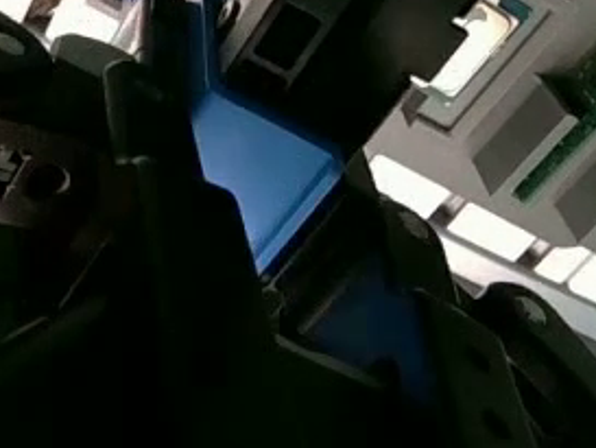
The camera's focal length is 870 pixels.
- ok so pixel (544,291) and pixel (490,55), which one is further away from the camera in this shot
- Pixel (544,291)
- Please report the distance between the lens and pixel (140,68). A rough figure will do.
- 118 mm
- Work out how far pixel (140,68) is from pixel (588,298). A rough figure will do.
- 275 mm
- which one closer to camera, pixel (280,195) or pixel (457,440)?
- Pixel (457,440)
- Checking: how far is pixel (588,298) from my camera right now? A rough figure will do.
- 355 mm
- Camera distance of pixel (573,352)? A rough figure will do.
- 126 mm
